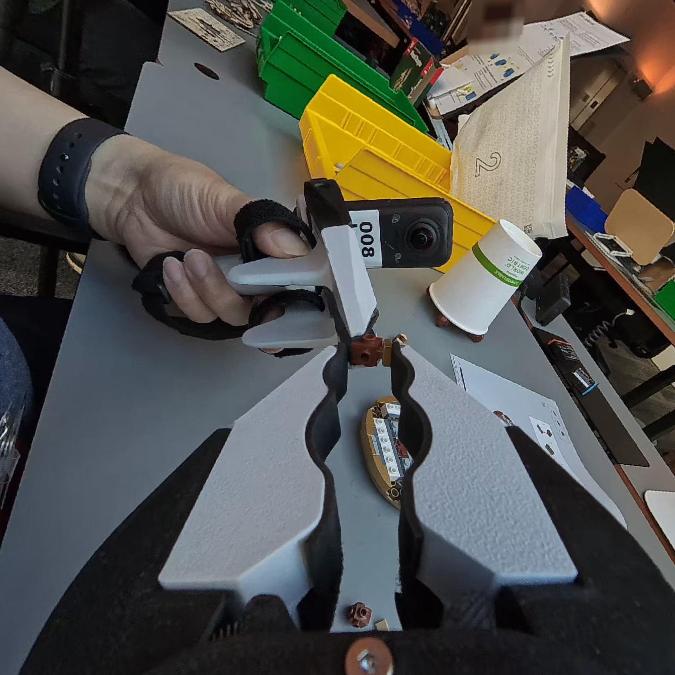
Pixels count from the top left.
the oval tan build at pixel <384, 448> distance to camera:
11.2in
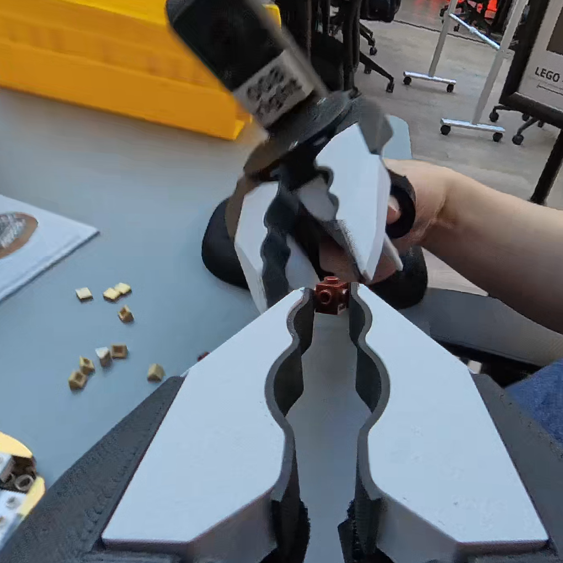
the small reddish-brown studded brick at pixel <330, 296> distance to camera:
5.6in
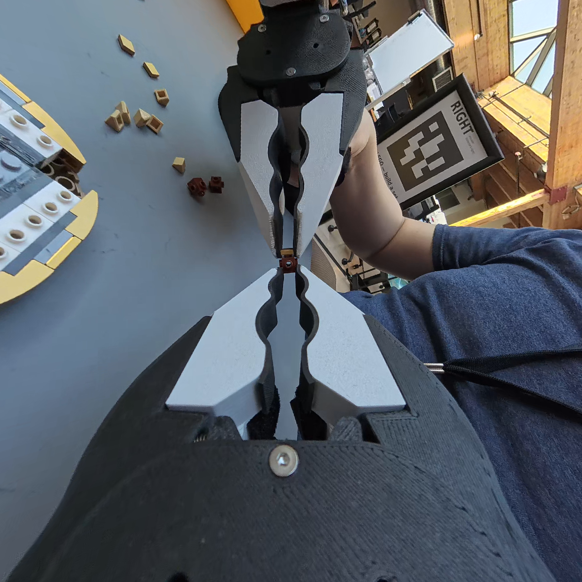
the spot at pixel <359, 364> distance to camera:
3.0in
